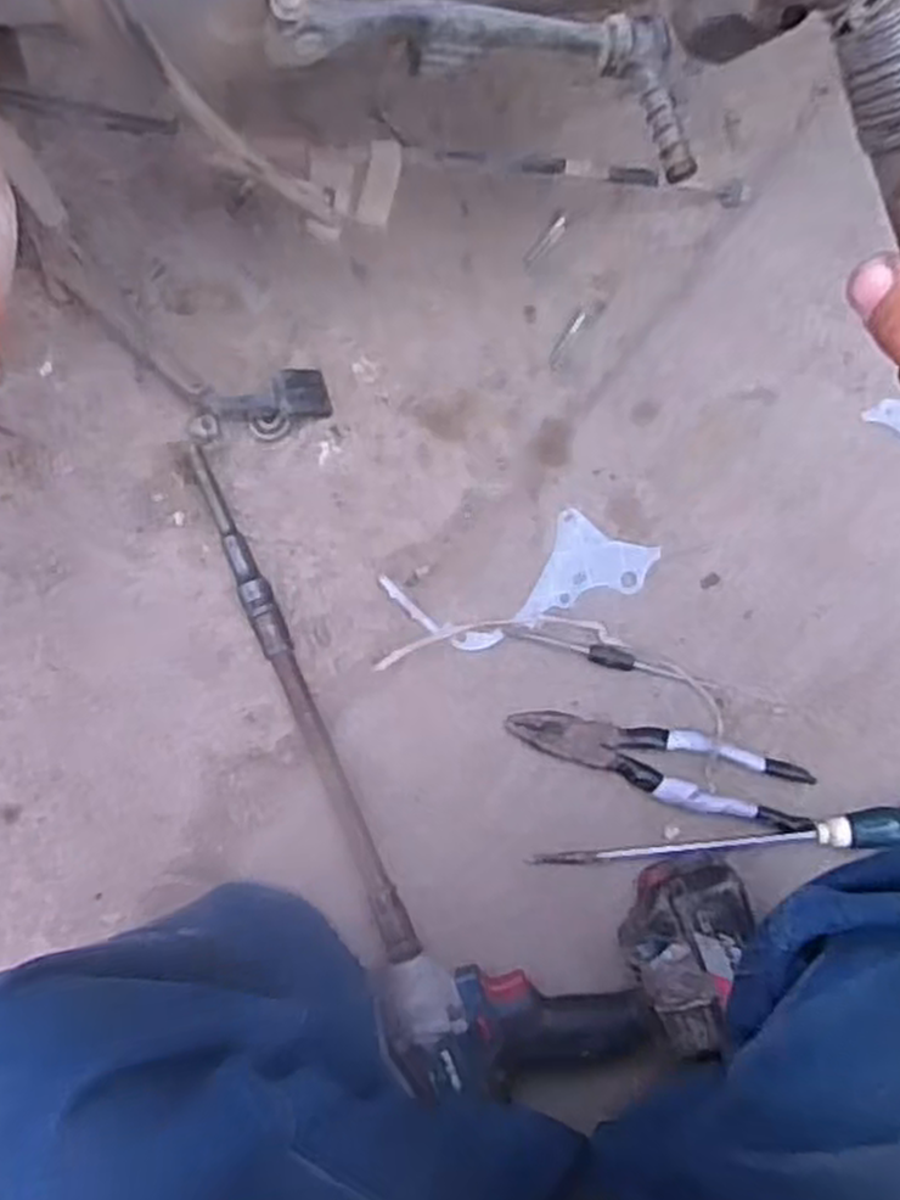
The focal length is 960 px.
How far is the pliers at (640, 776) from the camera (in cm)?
64.5
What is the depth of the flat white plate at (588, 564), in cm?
64.2
